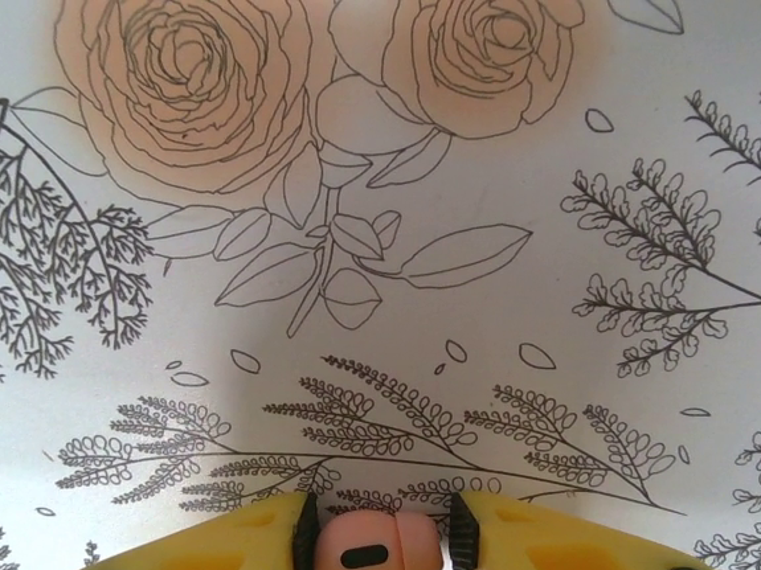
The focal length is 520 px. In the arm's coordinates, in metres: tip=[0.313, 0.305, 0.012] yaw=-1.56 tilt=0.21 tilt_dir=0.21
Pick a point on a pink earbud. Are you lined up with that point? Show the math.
Pink earbud: at (373, 561)
Going straight down, the gripper lands at: (386, 513)
Gap right in the picture ≈ -0.002 m
Gap up in the picture ≈ -0.002 m
Picture right, in the arm's axes = (cos(yaw), sin(yaw)) = (cos(-1.56), sin(-1.56)) = (0.011, -1.000)
Picture up, in the arm's axes = (-sin(yaw), cos(yaw)) = (1.000, 0.011)
Move = gap right × picture right + gap up × picture up = -0.002 × (0.011, -1.000) + (-0.002) × (1.000, 0.011) = (-0.002, 0.002) m
Target = tip + move = (0.313, 0.305) + (-0.002, 0.002) = (0.311, 0.307) m
Distance to move = √((-0.002)² + 0.002²) = 0.003 m
Lined up (within 0.02 m)? 0.003 < 0.02, so yes
